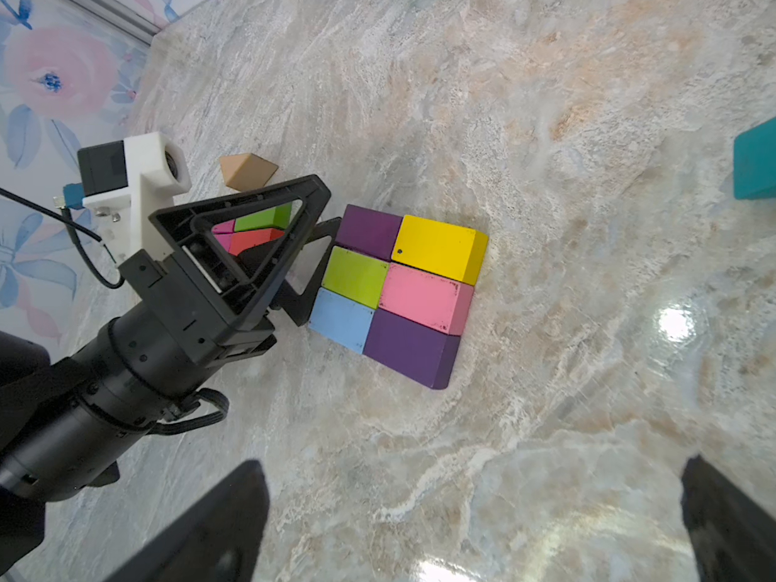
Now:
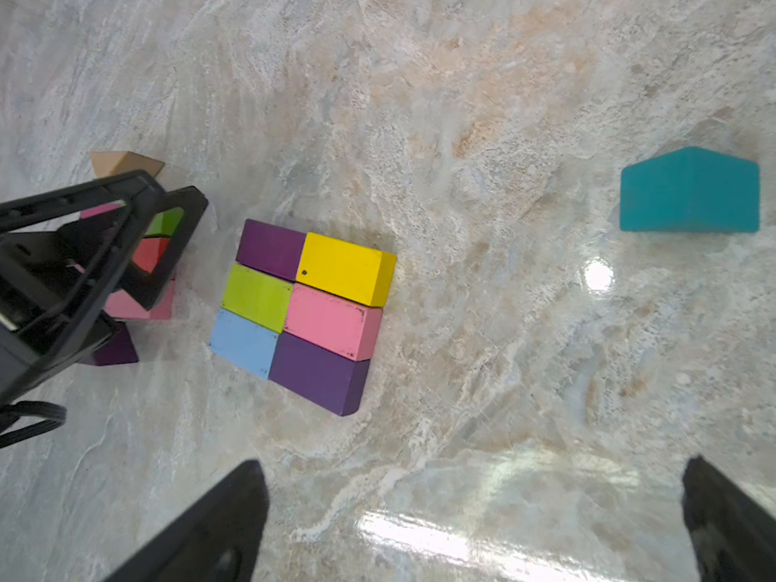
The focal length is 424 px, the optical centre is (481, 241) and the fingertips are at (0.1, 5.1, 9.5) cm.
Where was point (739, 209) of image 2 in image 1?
out of view
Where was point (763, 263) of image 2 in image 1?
out of view
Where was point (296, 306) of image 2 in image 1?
[391, 284]
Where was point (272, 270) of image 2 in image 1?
[370, 251]
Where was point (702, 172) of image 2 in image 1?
out of view
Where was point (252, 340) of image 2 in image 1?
[349, 316]
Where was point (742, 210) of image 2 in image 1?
out of view
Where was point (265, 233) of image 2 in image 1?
[364, 217]
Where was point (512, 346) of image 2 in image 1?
[612, 322]
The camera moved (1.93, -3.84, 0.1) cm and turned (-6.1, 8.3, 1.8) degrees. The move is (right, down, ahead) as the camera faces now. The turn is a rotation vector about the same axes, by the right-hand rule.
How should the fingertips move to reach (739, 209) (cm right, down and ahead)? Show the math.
Same point in image 1: out of view, so can't triangulate
Depth by eye: about 18.0 cm
Right of the camera: about 11.0 cm
Down from the camera: about -1.2 cm
From the fingertips = (right, down, depth) - fingertips = (11.0, -1.2, 18.0) - (0.1, 5.1, 9.5) = (10.9, -6.3, 8.5) cm
If I closed now, would that point be between the fingertips? no
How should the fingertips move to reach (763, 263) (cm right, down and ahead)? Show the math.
Same point in image 1: out of view, so can't triangulate
Depth by eye: about 18.3 cm
Right of the camera = (x - centre x) * depth / focal length = (763 - 481) * 18.3 / 424 = 12.2 cm
Down from the camera = (y - centre y) * depth / focal length = (263 - 241) * 18.3 / 424 = 0.9 cm
From the fingertips = (right, down, depth) - fingertips = (12.2, 0.9, 18.3) - (0.1, 5.1, 9.5) = (12.1, -4.2, 8.8) cm
If I closed now, would that point be between the fingertips? no
